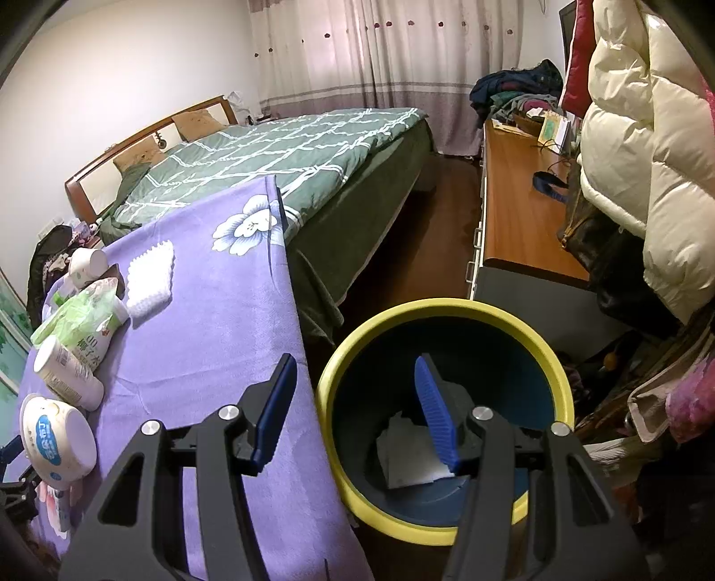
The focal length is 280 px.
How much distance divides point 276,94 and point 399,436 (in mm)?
3595

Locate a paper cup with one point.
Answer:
[86, 263]

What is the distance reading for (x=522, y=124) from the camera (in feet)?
3.898

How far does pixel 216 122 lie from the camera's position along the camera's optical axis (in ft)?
6.865

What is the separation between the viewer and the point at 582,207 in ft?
1.354

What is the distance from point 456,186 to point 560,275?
1848mm

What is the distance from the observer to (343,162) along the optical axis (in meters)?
0.927

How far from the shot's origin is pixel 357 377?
0.267 metres

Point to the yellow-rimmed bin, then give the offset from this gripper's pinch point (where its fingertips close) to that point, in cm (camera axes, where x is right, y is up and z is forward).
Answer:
(447, 308), offset (9.6, 1.9, 14.6)

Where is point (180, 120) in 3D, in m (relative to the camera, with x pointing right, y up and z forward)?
(-1.647, 1.624, 1.832)

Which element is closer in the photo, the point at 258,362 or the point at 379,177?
the point at 258,362

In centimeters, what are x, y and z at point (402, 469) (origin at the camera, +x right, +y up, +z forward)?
(7.4, -27.7, 35.9)

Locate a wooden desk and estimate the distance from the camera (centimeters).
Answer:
(513, 214), 60.6 centimeters

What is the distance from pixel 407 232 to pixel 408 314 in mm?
1451

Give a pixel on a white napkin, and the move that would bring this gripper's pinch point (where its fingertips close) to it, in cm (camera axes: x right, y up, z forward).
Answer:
[150,277], offset (-26.7, 5.5, 15.7)

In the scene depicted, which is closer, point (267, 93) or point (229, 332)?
point (229, 332)

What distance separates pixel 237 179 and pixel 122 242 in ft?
2.557

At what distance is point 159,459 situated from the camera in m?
0.049

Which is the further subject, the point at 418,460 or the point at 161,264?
the point at 418,460

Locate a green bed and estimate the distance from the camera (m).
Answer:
[290,152], 1.207 m

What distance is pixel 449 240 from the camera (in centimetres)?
155.1

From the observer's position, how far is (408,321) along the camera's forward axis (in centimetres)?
28.1
